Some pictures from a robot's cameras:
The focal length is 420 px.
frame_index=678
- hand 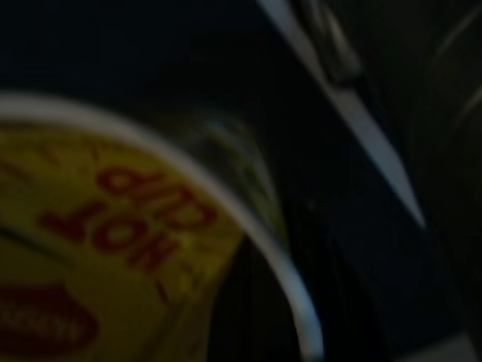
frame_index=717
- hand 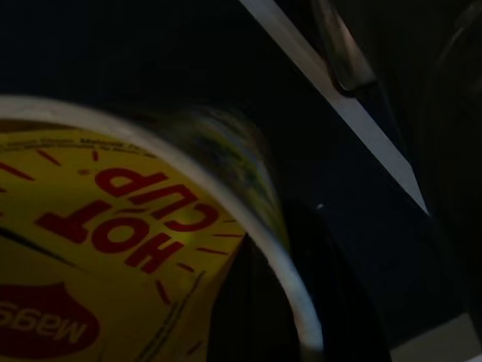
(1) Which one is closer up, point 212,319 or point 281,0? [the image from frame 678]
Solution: Point 212,319.
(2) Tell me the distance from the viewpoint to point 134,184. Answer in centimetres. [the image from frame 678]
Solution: 8.8 cm.
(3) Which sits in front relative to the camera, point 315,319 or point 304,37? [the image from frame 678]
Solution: Point 315,319.
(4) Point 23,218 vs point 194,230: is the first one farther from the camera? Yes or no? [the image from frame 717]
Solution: No.
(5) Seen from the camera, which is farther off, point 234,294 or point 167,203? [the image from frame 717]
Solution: Point 167,203.
